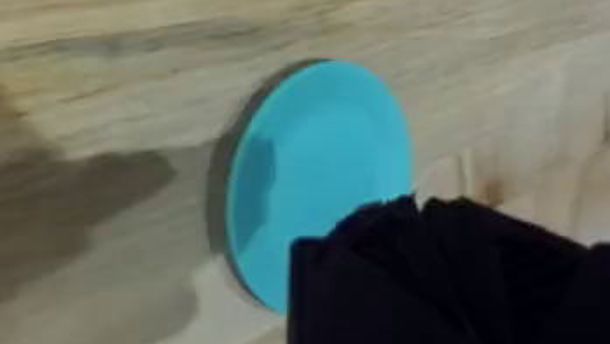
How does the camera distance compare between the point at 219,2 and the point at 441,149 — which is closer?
the point at 219,2

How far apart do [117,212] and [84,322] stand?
40 mm

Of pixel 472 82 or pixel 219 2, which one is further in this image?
pixel 472 82

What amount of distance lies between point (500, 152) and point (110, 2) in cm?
27.1

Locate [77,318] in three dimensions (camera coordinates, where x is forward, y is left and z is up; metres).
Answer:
(0.216, 0.078, -0.051)

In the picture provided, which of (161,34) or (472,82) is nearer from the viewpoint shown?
(161,34)

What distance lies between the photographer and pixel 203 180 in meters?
0.245

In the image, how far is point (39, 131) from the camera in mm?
198

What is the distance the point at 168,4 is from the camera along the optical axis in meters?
0.223

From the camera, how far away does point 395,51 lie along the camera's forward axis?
0.315 m

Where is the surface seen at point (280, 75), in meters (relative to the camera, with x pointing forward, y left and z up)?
(0.264, 0.010, 0.040)

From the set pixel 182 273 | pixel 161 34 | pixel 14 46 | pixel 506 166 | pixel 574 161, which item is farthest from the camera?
pixel 574 161

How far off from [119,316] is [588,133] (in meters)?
0.388

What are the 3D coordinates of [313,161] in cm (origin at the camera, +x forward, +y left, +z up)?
(28.0, -0.4, 0.5)

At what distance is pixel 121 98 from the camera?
0.707 ft

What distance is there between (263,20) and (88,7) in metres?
0.074

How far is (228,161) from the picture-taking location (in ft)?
0.826

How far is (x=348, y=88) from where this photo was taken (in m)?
0.285

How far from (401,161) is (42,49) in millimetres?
182

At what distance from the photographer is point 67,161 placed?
8.09 inches

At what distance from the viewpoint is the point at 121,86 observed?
0.704 ft

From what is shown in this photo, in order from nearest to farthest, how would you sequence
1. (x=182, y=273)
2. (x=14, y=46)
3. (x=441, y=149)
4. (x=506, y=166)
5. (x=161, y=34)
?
(x=14, y=46)
(x=161, y=34)
(x=182, y=273)
(x=441, y=149)
(x=506, y=166)

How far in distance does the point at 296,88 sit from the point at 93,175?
0.091 m
